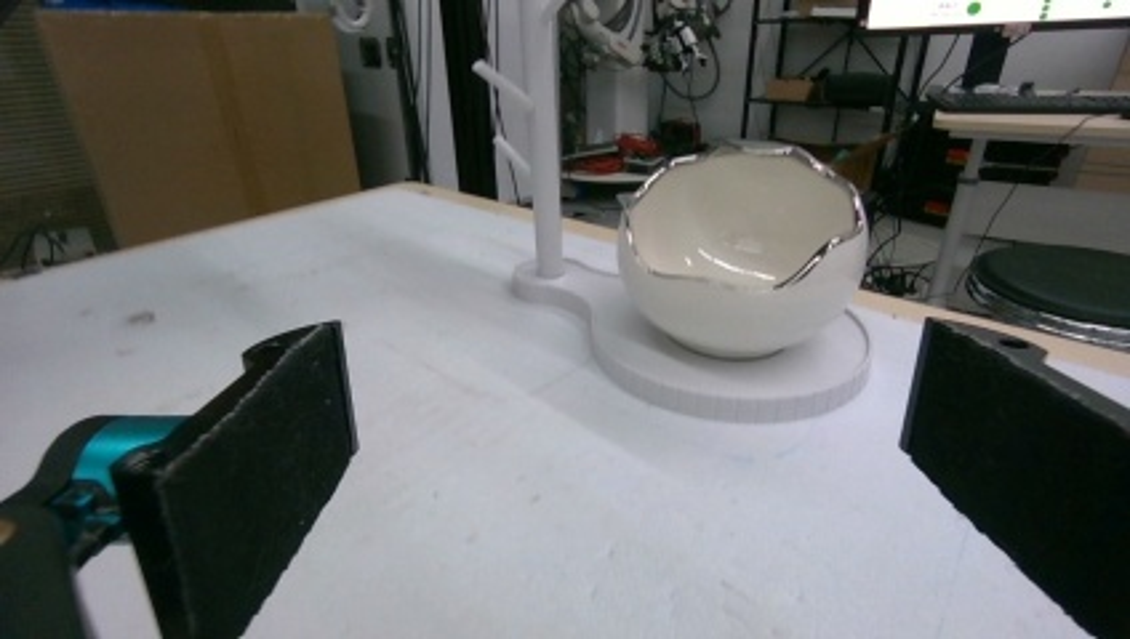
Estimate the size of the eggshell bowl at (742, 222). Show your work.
Real size ≈ 12.1 cm
Edge pixels: (619, 252), (864, 252)
Apparent size = 864 - 619 = 245 px
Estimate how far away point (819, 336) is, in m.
0.34
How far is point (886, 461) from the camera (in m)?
0.27
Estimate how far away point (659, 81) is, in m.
3.46
